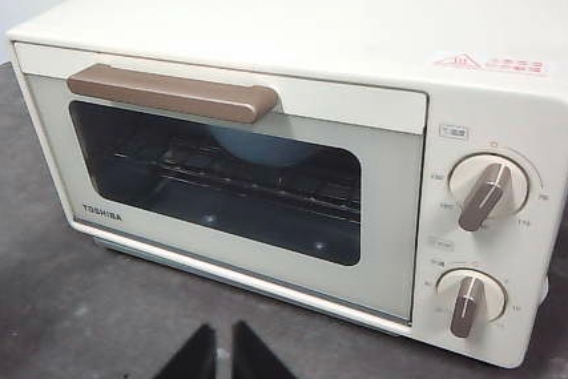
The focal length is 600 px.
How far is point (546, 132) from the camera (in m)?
0.267
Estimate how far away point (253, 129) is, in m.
0.353
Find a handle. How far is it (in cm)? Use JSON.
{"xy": [217, 100], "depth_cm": 32.6}
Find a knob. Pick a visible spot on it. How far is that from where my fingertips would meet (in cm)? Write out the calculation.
Where the fingertips would meet: at (225, 341), depth ~ 12.3 cm
Knob: at (490, 185), depth ~ 27.7 cm
Ahead = object depth - fingertip depth = 27.7 - 12.3 = 15.4 cm
Right of the fingertips ~ 12.3 cm
Down from the fingertips ~ -3.5 cm
Distance = sqrt(ahead**2 + right**2 + down**2) = sqrt(15.4**2 + 12.3**2 + (-3.5)**2) = 20.0 cm
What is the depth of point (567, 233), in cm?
48.5
